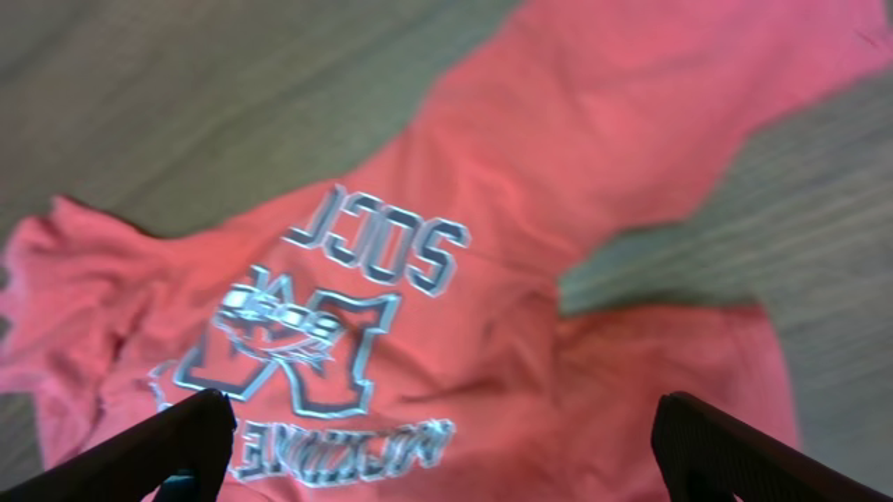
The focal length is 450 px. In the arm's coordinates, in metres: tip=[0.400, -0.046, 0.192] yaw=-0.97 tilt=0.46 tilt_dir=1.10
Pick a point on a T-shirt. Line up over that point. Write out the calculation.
T-shirt: pixel (355, 307)
Going straight down, the gripper lands at: (516, 294)
Gap right in the picture: about -0.112 m
Gap up in the picture: about -0.013 m
Picture right, in the arm's axes = (cos(yaw), sin(yaw)) = (cos(-0.97), sin(-0.97)) = (0.565, -0.825)
Picture up, in the arm's axes = (-sin(yaw), cos(yaw)) = (0.825, 0.565)
Move = gap right * picture right + gap up * picture up = -0.112 * (0.565, -0.825) + (-0.013) * (0.825, 0.565) = (-0.074, 0.085) m
New position = tip + move = (0.400, -0.046) + (-0.074, 0.085) = (0.326, 0.039) m
Distance to move = sqrt((-0.074)^2 + 0.085^2) = 0.113 m
Lined up before moving (within 0.02 m)? 0.113 >= 0.02, so no
